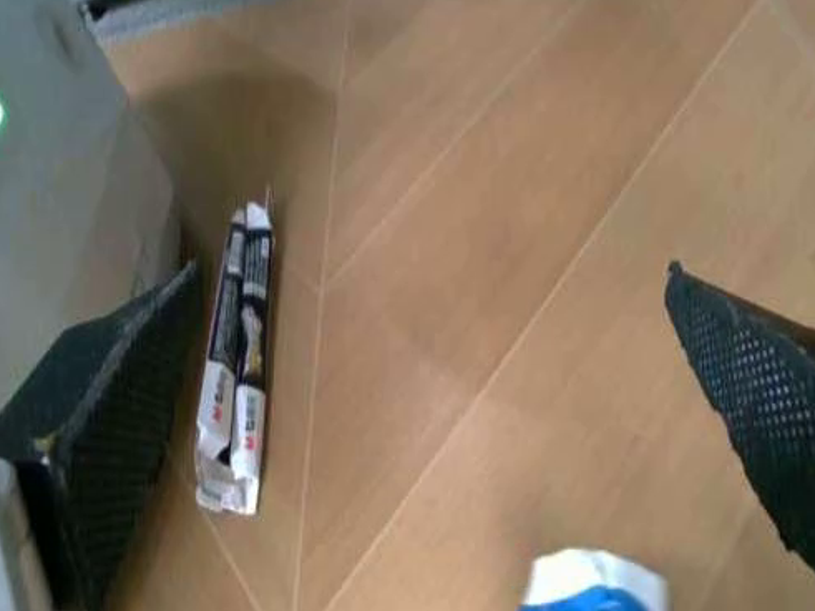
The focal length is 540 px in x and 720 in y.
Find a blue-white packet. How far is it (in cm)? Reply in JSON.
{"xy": [590, 603], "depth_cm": 22.6}
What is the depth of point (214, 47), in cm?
67.3
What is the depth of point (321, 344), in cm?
39.8
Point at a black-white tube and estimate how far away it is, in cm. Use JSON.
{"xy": [238, 361], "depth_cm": 37.9}
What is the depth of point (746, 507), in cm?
27.2
